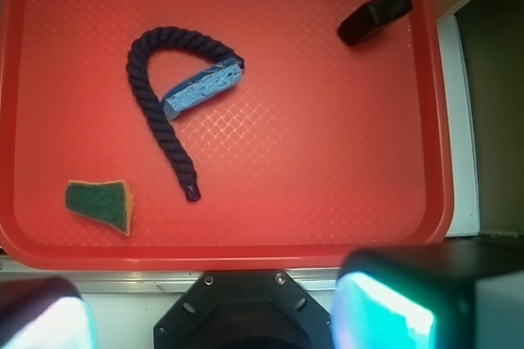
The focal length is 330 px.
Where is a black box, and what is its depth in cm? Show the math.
Location: (375, 16)
Edge pixels: (365, 2), (381, 27)
Span in pixels = √((381 - 365)² + (27 - 2)²) = 30 px
Actual span ≈ 2.4 cm
Distance = focal length · actual span / span in pixels = 330 · 2.4 / 30 = 26.4 cm
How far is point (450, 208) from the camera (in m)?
0.285
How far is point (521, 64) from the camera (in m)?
0.250
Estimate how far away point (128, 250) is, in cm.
28.7
